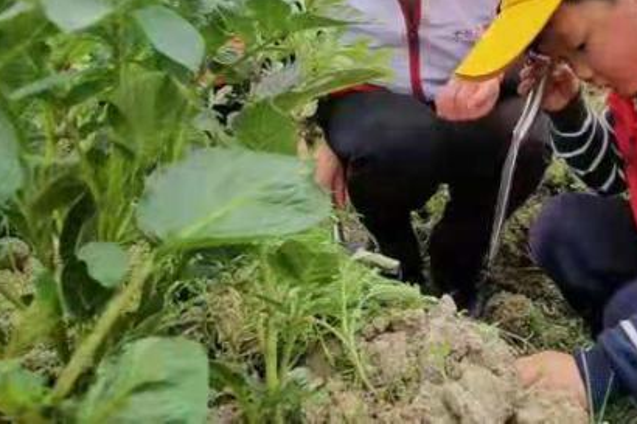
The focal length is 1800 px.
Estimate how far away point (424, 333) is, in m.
1.782
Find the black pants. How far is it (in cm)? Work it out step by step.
Pixel: (423, 165)
Endpoints: (320, 109), (510, 212)
Size in pixels = sqrt((510 - 320)**2 + (212 - 109)**2) = 216 px
Physical size ~ 29.8 cm
Depth = focal length * physical size / size in pixels = 1800 * 29.8 / 216 = 248.3 cm
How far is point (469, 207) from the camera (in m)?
2.548
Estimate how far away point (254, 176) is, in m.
1.481
